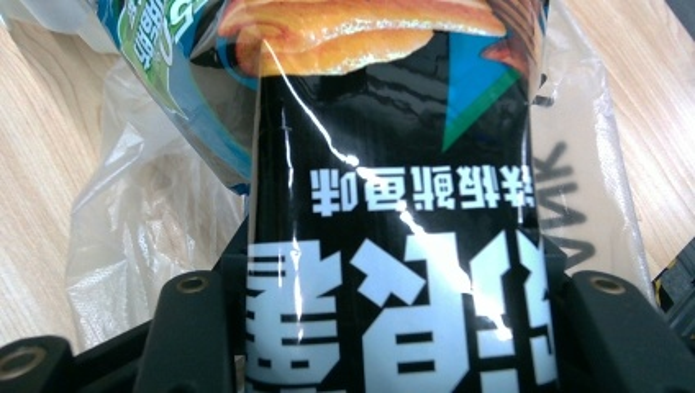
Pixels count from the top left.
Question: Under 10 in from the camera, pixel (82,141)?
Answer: Yes

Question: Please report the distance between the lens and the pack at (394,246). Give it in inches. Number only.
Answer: 2.4

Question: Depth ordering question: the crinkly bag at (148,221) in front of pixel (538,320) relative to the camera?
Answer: No

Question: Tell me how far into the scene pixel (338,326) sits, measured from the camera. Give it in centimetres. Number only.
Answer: 6.0

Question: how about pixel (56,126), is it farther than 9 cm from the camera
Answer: Yes

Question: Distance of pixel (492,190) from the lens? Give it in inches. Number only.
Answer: 2.5

